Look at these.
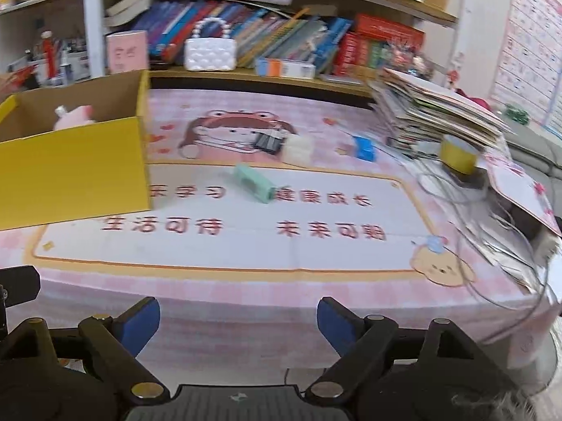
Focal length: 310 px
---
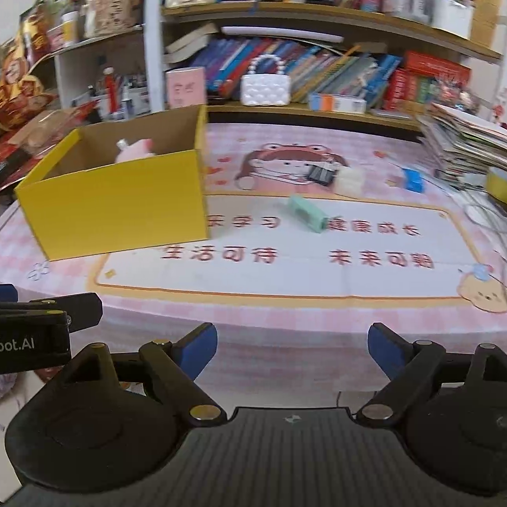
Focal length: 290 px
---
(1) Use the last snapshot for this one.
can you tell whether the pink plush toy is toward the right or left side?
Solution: left
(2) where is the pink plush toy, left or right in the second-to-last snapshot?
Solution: left
